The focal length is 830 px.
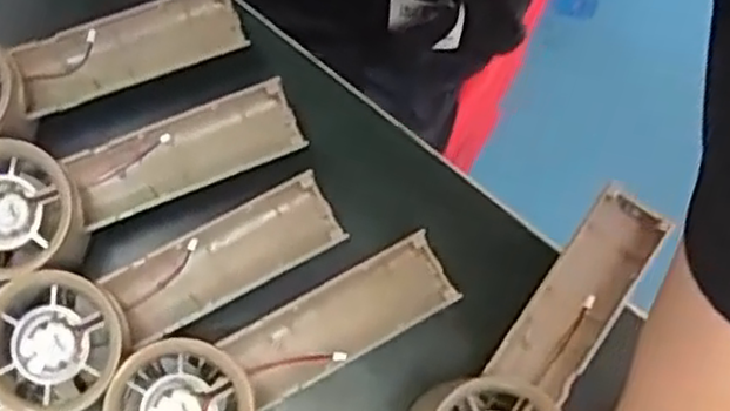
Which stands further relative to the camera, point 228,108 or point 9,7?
point 9,7

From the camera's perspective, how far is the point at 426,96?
60.4cm

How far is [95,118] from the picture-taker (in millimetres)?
385

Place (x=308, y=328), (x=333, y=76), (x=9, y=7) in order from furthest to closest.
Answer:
1. (x=9, y=7)
2. (x=333, y=76)
3. (x=308, y=328)

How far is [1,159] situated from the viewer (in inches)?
12.78

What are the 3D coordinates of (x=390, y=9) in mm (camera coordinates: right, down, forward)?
(16, -132, 571)

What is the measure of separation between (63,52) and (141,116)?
4.7 cm

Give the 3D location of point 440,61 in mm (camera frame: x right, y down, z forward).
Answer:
(52, -102, 606)

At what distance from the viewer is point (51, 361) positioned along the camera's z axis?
0.316 m

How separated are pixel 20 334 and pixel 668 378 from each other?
0.758 ft

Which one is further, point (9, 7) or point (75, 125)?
point (9, 7)

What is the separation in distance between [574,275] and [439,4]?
0.261 m

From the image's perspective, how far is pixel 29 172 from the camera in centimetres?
33.3

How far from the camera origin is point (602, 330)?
0.369 metres

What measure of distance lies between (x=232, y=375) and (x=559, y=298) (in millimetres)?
143

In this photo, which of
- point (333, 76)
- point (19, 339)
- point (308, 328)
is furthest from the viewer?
point (333, 76)

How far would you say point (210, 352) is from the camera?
0.325 m

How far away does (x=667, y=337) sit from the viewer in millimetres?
246

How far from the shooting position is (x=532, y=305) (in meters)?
0.365

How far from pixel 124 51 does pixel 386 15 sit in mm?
236

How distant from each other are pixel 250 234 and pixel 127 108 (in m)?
0.090

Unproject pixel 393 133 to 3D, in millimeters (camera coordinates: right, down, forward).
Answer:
(13, -35, 406)

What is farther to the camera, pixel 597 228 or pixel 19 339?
pixel 597 228
